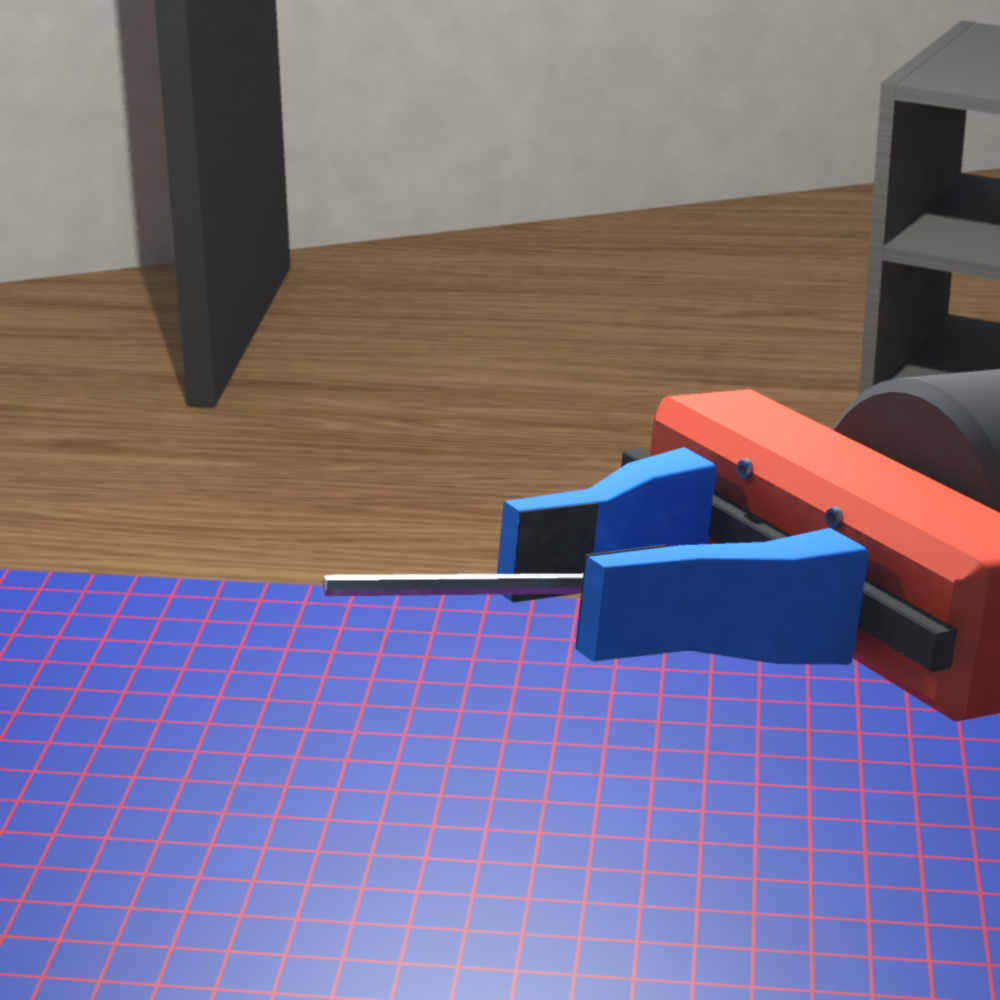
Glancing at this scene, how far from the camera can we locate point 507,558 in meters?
0.50

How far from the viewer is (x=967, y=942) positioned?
0.78 meters

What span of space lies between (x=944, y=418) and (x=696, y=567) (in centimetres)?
8.1

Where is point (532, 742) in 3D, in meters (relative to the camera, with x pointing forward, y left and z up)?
(0.892, -0.013, -0.097)

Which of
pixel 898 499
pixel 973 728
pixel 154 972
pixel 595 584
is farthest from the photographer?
pixel 973 728

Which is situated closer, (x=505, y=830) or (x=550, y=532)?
(x=550, y=532)

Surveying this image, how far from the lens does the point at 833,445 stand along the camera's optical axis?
532 mm

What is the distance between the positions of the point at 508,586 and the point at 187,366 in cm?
242.0

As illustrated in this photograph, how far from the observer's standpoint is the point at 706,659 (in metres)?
0.95

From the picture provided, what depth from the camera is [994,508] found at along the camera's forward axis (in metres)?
0.50

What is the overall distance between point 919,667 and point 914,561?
0.02 m

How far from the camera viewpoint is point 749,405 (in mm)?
558

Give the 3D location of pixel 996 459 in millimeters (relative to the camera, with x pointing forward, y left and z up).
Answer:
(505, -113, 9)

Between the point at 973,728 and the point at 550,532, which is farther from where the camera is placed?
the point at 973,728

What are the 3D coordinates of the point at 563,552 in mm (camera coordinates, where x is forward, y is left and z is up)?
(501, -14, -12)

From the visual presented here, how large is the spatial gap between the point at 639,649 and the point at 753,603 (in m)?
0.03

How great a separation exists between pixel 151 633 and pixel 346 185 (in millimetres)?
2461

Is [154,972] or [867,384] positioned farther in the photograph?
[867,384]

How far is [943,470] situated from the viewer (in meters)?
0.52

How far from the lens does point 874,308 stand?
73.15 inches

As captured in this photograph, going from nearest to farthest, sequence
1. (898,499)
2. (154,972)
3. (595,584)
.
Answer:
(595,584) < (898,499) < (154,972)

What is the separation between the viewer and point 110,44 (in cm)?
317.2

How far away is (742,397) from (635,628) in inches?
4.37
